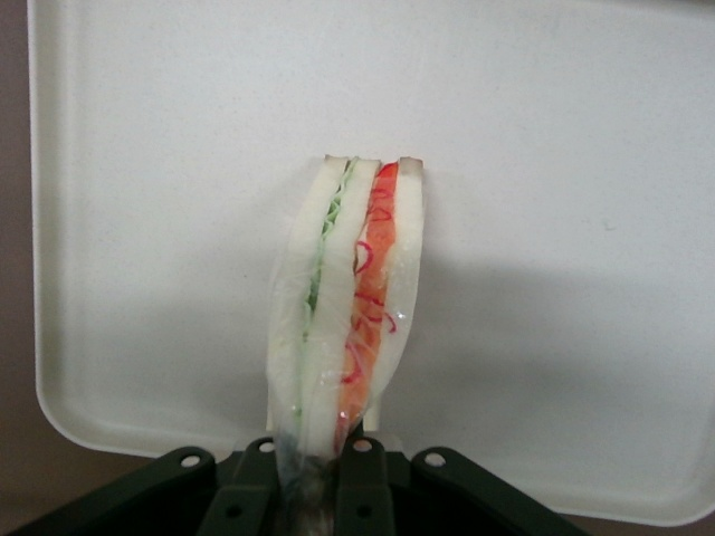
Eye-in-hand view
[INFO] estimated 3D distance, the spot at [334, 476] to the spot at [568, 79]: 19.9 centimetres
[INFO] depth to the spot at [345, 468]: 10.7 centimetres
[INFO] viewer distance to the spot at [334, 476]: 11.5 centimetres
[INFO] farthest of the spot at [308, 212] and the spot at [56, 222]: the spot at [56, 222]
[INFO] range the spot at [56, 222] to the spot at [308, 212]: 14.4 centimetres
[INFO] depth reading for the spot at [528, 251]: 21.9 centimetres
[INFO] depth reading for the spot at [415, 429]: 24.1 centimetres
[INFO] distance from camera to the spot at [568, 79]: 20.2 centimetres
